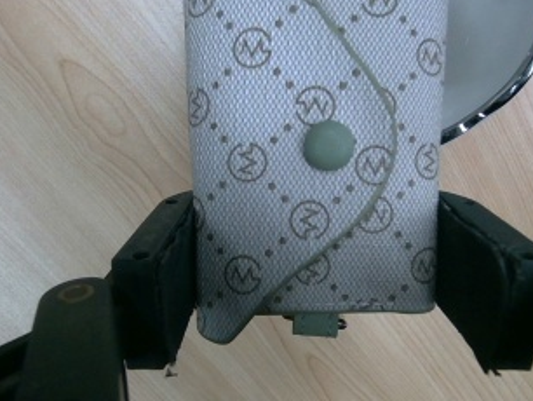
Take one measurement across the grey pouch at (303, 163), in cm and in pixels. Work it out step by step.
Actual span ~ 5.3 cm
Edge pixels: (194, 163), (438, 163)
Span in pixels = 438 - 194 = 244 px
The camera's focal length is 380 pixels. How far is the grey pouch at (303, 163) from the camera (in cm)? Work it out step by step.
Distance from the camera = focal length * actual span / span in pixels = 380 * 5.3 / 244 = 8.3 cm
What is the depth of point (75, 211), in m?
0.197
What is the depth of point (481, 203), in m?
0.250
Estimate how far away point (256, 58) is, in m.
0.078
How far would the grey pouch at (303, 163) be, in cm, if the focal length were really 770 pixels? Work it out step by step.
Distance from the camera = focal length * actual span / span in pixels = 770 * 5.3 / 244 = 16.7 cm
